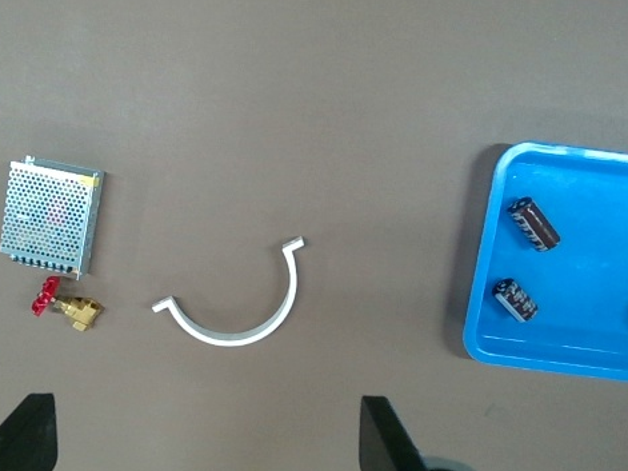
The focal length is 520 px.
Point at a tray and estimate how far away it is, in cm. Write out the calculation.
Position in the image: (599, 196)
Edge pixels: (561, 371), (587, 150)
Apparent size = sqrt((587 - 561)^2 + (371 - 150)^2) = 223 px
True size: about 26.0 cm
Distance = focal length * true size / apparent size = 520 * 26.0 / 223 = 60.6 cm
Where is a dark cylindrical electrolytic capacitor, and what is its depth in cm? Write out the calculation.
Position in the image: (527, 215)
Edge pixels: (517, 202), (551, 248)
Apparent size = sqrt((551 - 517)^2 + (248 - 202)^2) = 57 px
True size: about 6.6 cm
Distance = focal length * true size / apparent size = 520 * 6.6 / 57 = 60.2 cm
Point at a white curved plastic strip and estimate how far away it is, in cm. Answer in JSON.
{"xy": [204, 335], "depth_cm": 63.1}
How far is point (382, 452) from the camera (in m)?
0.126
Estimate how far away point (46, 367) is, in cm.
66.5
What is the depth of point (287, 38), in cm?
59.5
